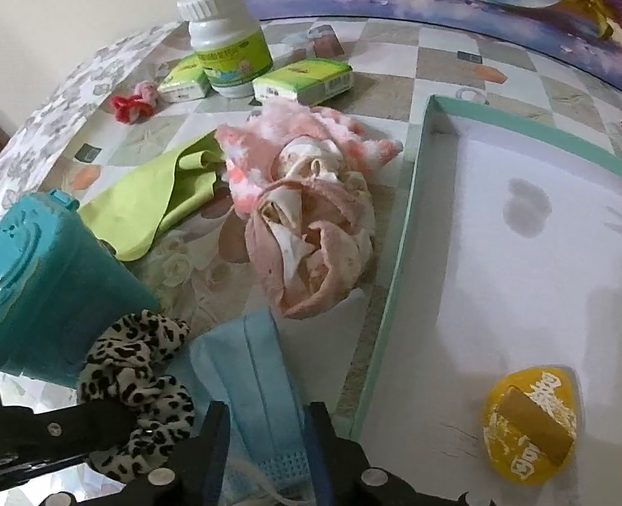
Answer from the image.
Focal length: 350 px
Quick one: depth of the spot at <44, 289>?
0.107 m

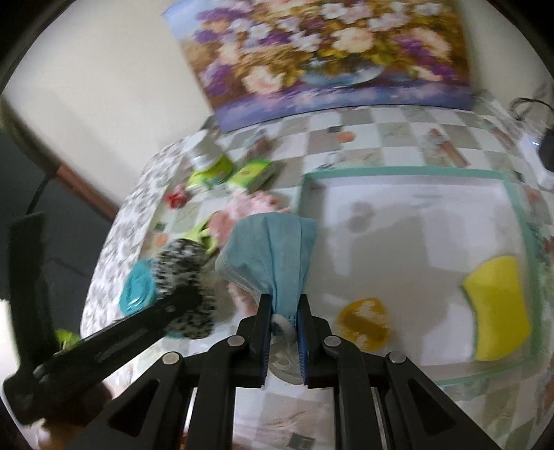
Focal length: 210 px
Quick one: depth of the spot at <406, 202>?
0.221 m

